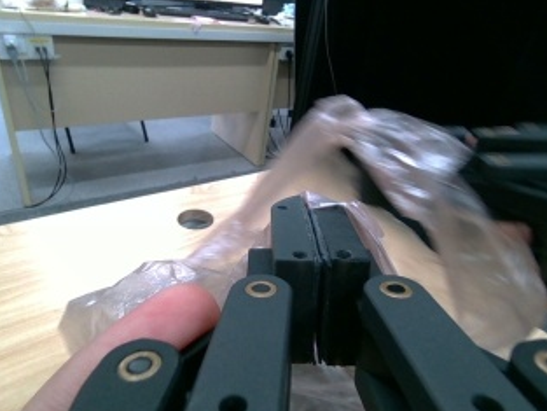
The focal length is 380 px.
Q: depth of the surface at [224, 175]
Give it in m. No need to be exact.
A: 2.0 metres.
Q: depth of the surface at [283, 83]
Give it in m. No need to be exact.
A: 2.0 metres.
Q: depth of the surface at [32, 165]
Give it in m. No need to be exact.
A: 1.8 metres.
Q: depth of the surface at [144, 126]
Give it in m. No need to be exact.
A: 2.3 metres.
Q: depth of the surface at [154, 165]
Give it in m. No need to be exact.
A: 2.0 metres.
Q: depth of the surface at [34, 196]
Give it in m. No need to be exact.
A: 1.6 metres.
